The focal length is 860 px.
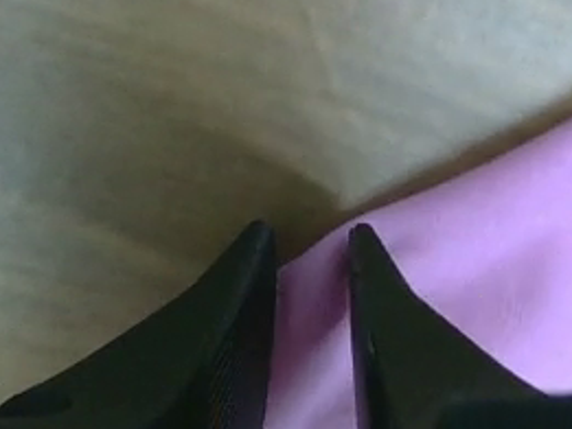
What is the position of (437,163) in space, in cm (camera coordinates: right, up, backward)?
(2.7, 0.9, -15.3)

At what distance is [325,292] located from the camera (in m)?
0.157

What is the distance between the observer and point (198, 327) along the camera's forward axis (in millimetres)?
98

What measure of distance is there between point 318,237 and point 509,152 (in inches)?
1.50

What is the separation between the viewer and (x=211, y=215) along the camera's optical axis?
15.2 centimetres

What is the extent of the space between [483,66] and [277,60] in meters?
0.036

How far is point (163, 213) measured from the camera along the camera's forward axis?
150mm

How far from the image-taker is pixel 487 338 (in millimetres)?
168

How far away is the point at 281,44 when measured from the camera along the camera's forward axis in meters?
0.141

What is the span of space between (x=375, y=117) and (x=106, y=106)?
4.5cm

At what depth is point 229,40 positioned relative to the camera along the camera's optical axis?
14.0 centimetres

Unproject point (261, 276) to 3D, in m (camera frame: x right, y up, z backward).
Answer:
(-0.003, -0.009, -0.124)

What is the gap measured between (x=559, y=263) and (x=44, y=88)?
100 mm

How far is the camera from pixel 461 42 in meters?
0.145

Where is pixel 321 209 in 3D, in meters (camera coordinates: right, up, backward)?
(0.006, 0.001, -0.154)

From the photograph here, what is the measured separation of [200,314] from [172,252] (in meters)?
0.052

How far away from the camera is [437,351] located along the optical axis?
3.51 inches

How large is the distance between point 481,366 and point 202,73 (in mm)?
76
